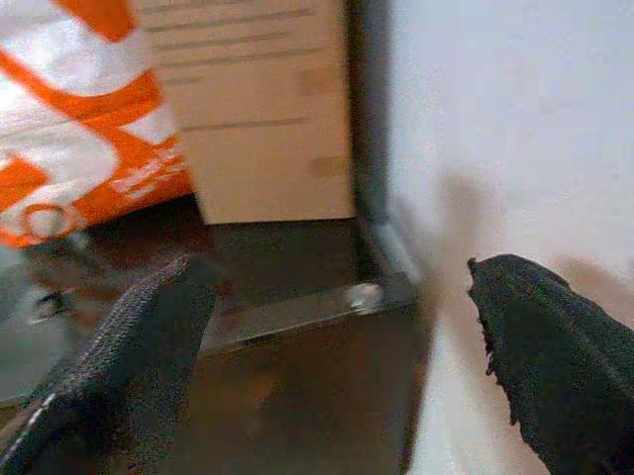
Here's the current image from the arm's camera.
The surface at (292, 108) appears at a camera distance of 38.9 centimeters.
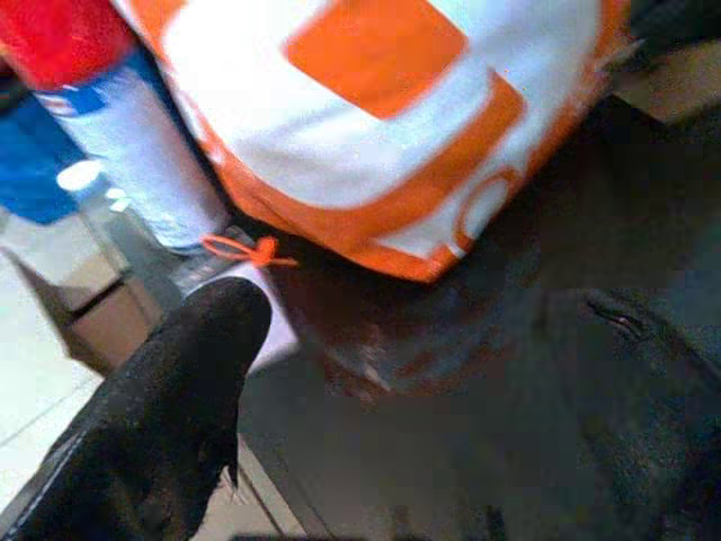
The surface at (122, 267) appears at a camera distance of 36.0 centimeters.
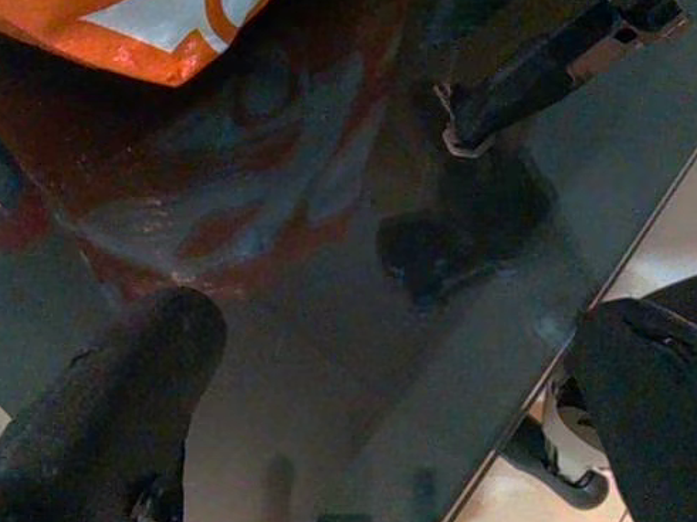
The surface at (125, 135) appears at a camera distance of 26.1 centimeters.
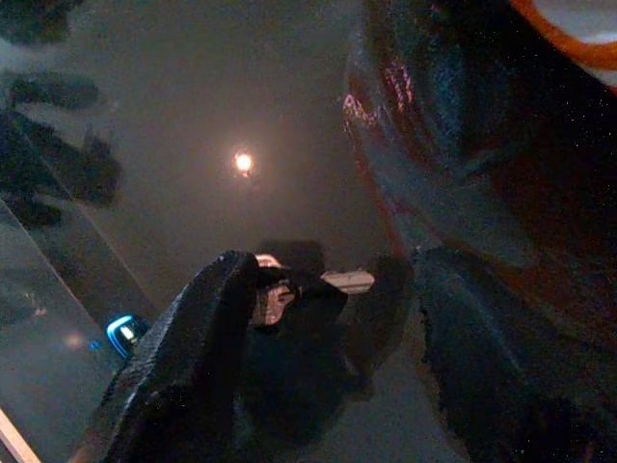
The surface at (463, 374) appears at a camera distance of 7.6 centimeters.
